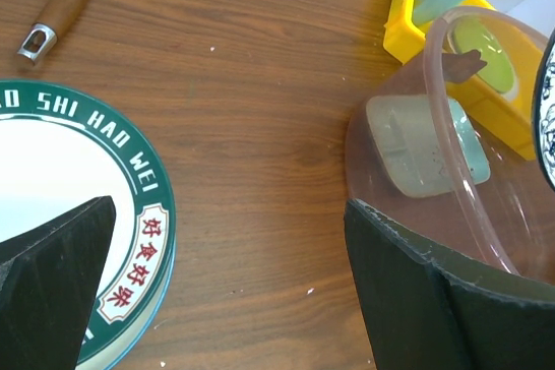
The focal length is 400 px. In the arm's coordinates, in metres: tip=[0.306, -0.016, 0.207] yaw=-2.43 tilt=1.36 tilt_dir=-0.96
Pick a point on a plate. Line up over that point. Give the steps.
Plate: at (15, 149)
Going straight down, the gripper lands at: (134, 275)
Error right in the picture ≈ -0.093 m
Error up in the picture ≈ 0.080 m
Picture right, in the arm's axes = (cos(yaw), sin(yaw)) = (cos(-2.43), sin(-2.43)) = (-0.757, -0.653)
Picture up, in the arm's axes = (-sin(yaw), cos(yaw)) = (0.653, -0.757)
Move = error right * picture right + error up * picture up = -0.093 * (-0.757, -0.653) + 0.080 * (0.653, -0.757) = (0.123, 0.000) m
Target = tip + move = (0.306, -0.016) + (0.123, 0.000) = (0.429, -0.016) m
Length of the move = sqrt(0.123^2 + 0.000^2) = 0.123 m
Lined up to begin with (within 0.02 m)? 0.123 >= 0.02, so no
